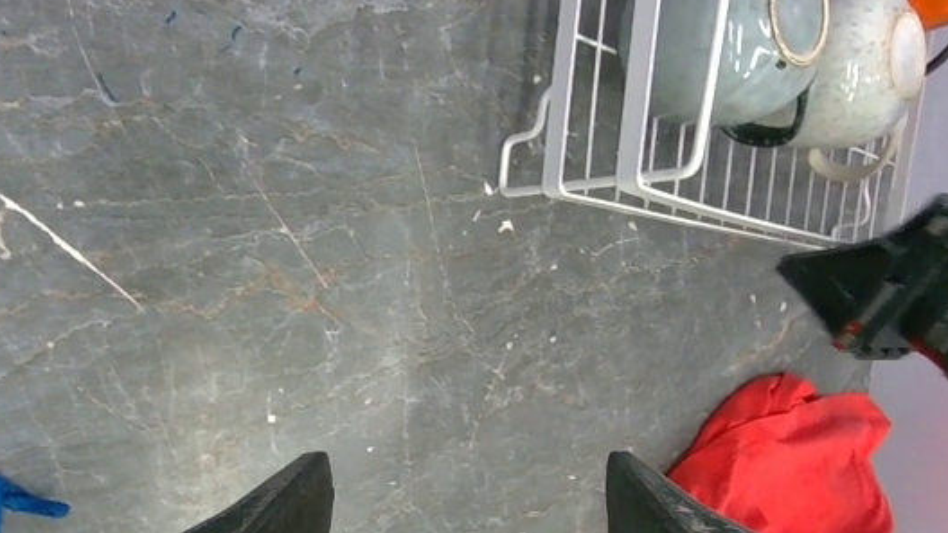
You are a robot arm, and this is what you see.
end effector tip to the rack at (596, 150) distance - 0.36 m
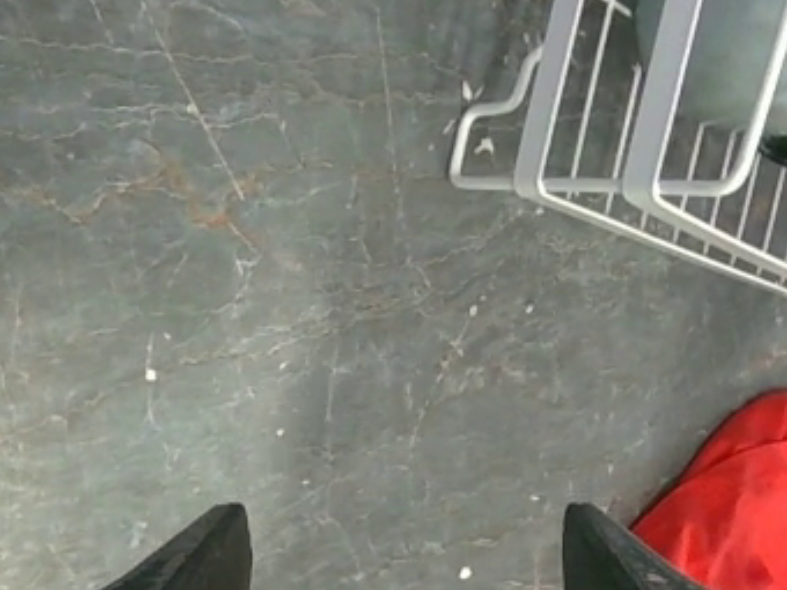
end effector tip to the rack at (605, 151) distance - 0.35 m
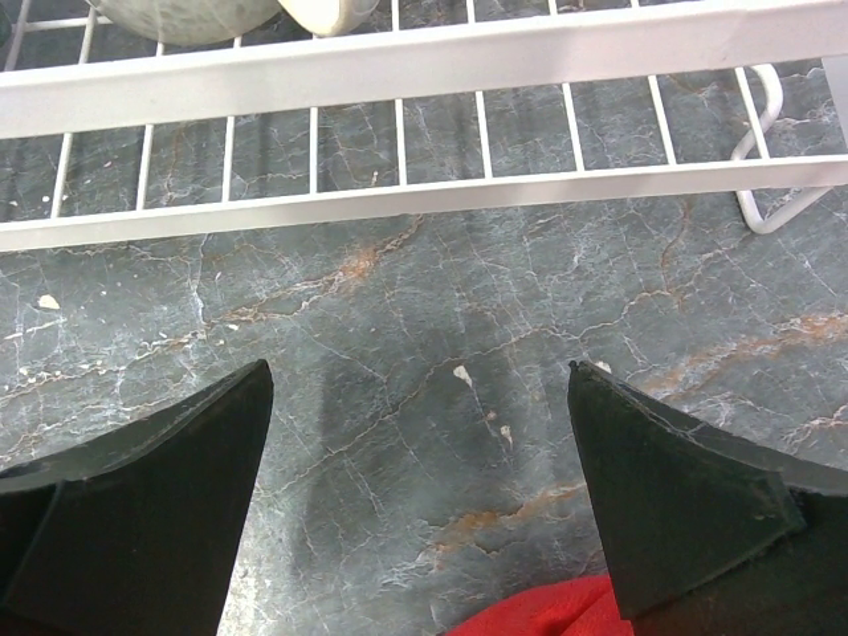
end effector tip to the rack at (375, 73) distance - 0.08 m
